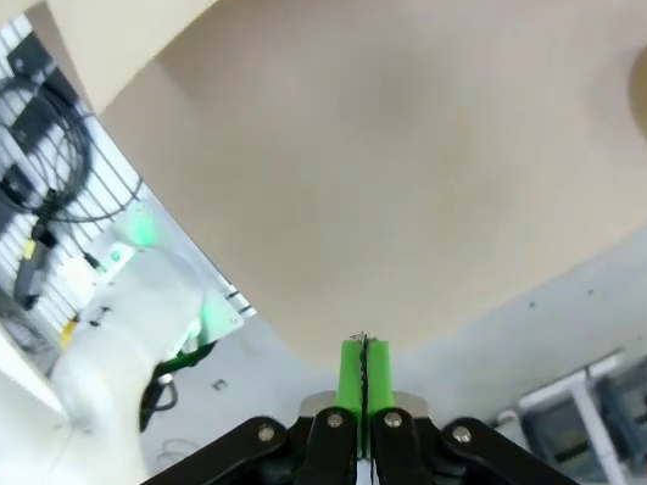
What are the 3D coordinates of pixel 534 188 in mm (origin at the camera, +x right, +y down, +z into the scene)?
(196, -52, 380)

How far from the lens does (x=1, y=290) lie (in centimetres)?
69.8

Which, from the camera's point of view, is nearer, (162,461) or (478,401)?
(478,401)

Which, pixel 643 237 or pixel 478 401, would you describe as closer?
pixel 643 237

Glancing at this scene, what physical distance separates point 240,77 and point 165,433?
2021 mm

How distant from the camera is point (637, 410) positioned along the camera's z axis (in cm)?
153.4

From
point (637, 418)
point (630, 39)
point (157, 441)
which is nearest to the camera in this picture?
point (630, 39)

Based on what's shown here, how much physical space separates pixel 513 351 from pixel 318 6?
157.9cm

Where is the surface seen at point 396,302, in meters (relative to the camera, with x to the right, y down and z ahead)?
(0.075, 0.062, 0.449)

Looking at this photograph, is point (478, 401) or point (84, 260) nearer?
point (84, 260)

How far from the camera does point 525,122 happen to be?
13.94 inches

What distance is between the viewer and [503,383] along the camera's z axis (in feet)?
5.418

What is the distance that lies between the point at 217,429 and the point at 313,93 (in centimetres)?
186.1

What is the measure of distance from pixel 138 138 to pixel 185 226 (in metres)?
0.099

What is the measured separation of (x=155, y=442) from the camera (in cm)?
197.6

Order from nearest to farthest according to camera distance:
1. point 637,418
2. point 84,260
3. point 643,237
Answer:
point 84,260
point 643,237
point 637,418

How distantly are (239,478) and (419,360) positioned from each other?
5.385 ft

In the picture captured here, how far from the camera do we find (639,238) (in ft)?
4.332

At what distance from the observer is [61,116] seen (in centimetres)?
51.6

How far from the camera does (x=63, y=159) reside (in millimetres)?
559

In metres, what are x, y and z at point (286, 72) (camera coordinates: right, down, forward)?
(-0.032, -0.144, 0.356)

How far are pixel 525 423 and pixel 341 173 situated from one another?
1743 millimetres

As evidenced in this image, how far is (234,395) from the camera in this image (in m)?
1.758
